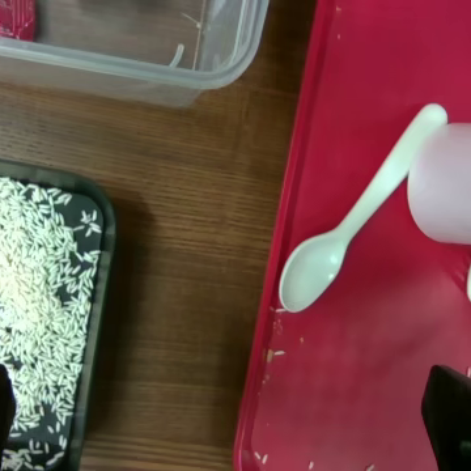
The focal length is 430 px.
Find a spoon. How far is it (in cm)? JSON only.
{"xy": [315, 261], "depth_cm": 26.0}
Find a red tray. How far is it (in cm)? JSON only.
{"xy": [402, 52], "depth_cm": 26.5}
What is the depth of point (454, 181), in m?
0.237
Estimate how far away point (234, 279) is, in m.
0.262
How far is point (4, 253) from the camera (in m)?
0.231
